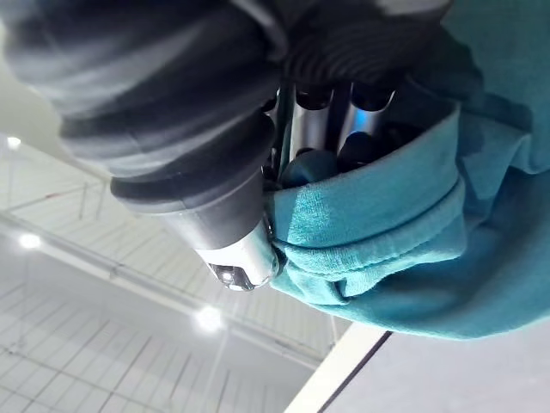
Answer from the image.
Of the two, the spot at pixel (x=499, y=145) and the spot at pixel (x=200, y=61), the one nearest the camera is the spot at pixel (x=200, y=61).
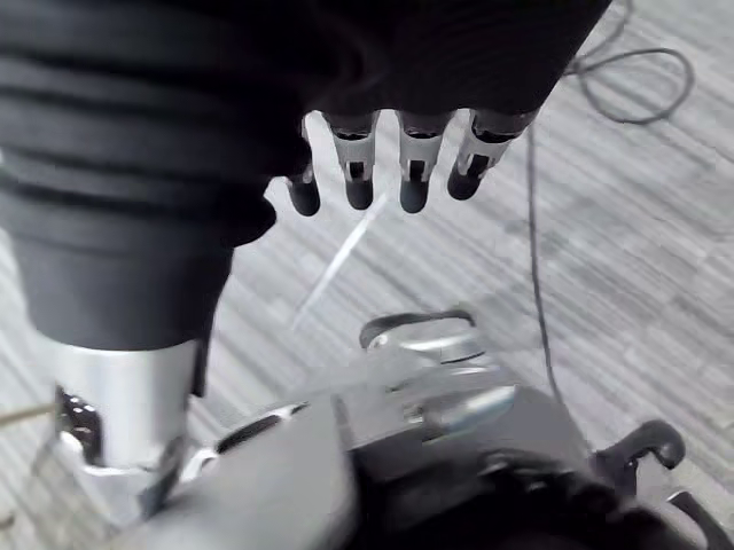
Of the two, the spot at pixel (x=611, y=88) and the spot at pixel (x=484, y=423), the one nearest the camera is the spot at pixel (x=484, y=423).
